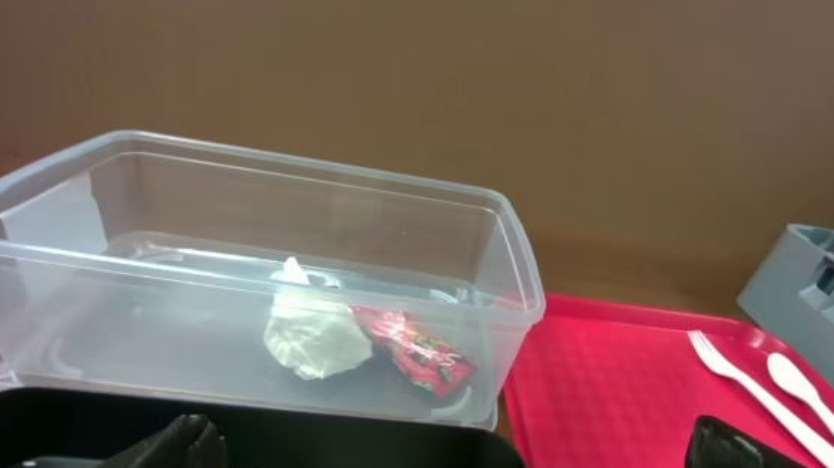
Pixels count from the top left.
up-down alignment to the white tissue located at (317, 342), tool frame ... down 81 mm
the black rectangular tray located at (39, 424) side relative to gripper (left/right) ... left
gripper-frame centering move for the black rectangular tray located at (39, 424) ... left 208 mm; down 102 mm
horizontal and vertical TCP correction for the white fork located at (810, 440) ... right 264 mm; down 199 mm
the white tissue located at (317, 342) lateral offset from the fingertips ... left 77 mm
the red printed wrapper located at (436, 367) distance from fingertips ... 187 mm
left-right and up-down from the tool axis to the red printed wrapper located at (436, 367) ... left 11 mm; down 102 mm
